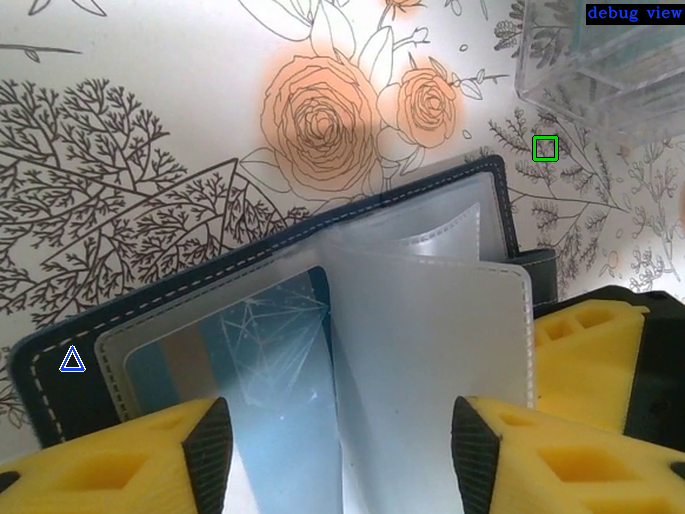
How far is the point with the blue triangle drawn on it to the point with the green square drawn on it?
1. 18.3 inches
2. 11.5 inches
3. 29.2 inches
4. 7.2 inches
4. 7.2 inches

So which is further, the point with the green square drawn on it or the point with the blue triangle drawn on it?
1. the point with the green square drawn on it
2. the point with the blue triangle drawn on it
1. the point with the green square drawn on it

